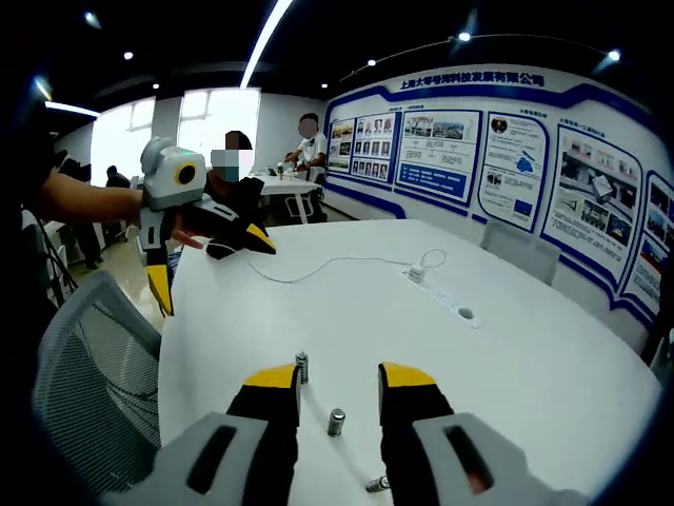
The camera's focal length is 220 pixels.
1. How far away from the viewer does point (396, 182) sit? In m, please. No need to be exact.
About 2.9 meters.
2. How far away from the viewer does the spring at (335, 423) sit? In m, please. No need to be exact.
About 0.2 meters.
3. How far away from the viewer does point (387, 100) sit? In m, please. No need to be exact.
About 2.6 meters.
